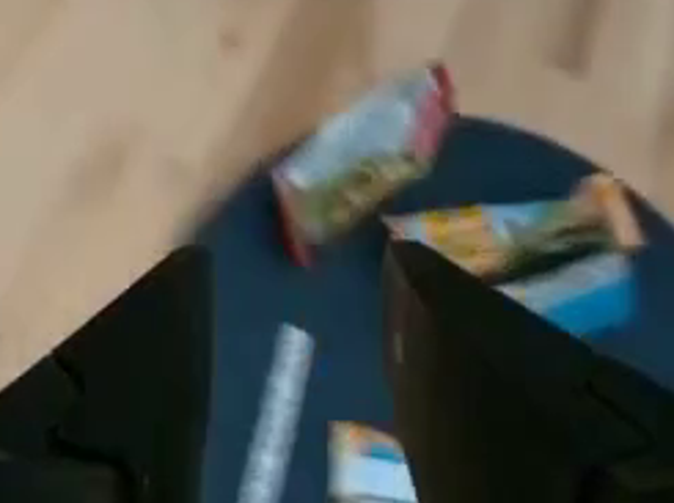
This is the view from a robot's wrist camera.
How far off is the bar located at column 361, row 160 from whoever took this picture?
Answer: Maybe 40.0 centimeters.
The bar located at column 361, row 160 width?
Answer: I'd say 4.7 centimeters.
